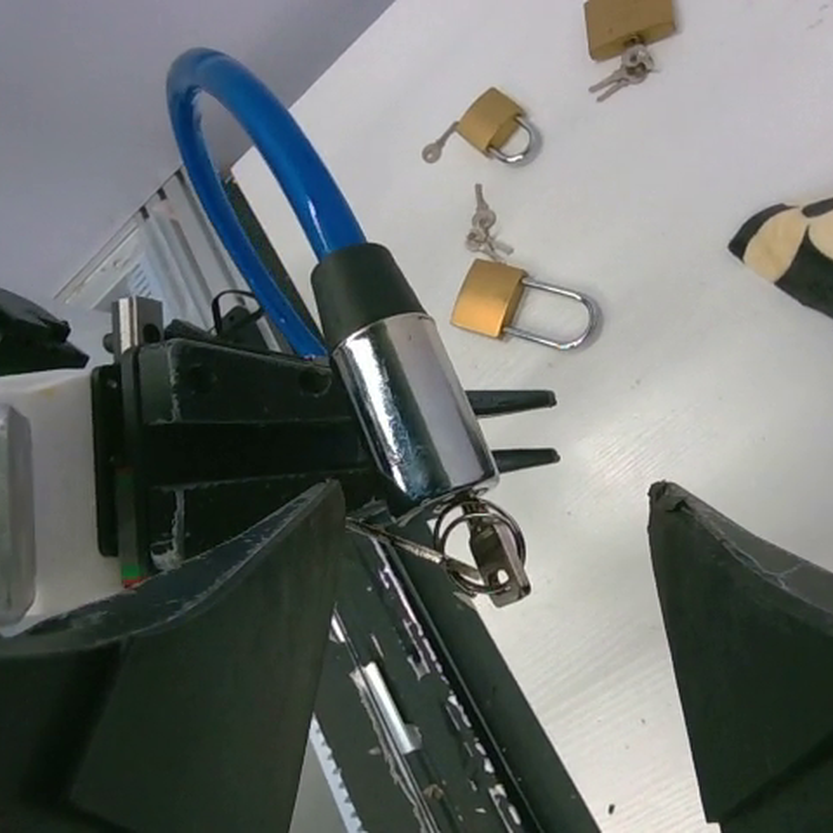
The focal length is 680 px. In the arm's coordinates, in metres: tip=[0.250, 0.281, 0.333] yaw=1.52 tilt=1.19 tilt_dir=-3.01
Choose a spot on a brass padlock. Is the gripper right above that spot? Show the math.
Brass padlock: at (488, 302)
Going straight down, the gripper lands at: (496, 495)
Gap right in the image ~ -0.143 m
Gap up in the image ~ 0.196 m
Image right, in the arm's axes = (cos(yaw), sin(yaw)) = (cos(1.52), sin(1.52)) = (0.051, 0.999)
Image up, in the arm's axes = (-sin(yaw), cos(yaw)) = (-0.999, 0.051)
Move = gap right * image right + gap up * image up = -0.143 * (0.051, 0.999) + 0.196 * (-0.999, 0.051) = (-0.203, -0.133) m
Target = tip + move = (0.250, 0.281) + (-0.203, -0.133) = (0.047, 0.148) m
Distance to move = sqrt((-0.203)**2 + (-0.133)**2) = 0.243 m
Lined up (within 0.02 m)? 0.243 >= 0.02, so no
